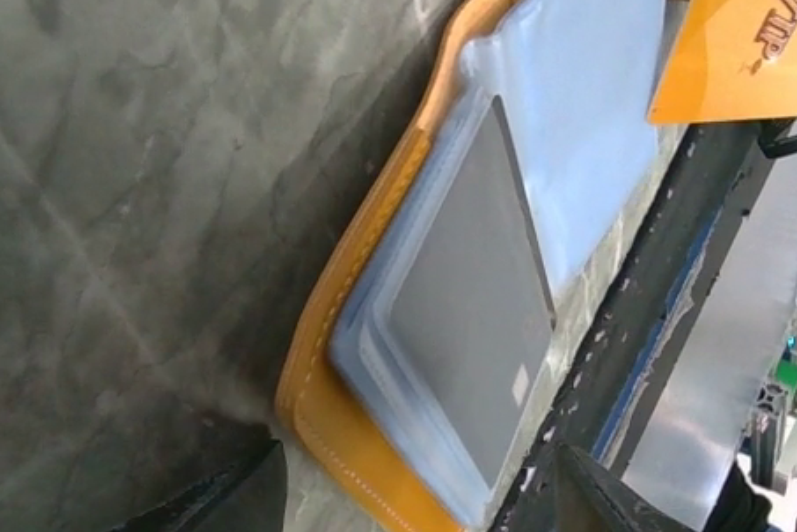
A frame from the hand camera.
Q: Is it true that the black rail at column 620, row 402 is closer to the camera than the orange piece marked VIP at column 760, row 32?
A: No.
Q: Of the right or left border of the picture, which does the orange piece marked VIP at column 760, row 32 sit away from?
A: Left.
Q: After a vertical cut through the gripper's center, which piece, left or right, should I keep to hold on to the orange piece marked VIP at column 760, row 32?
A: Right.
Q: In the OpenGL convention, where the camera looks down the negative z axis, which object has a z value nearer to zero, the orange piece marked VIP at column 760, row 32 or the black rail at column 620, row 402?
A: The orange piece marked VIP.
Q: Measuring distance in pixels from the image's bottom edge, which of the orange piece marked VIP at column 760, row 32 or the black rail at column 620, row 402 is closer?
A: The black rail.
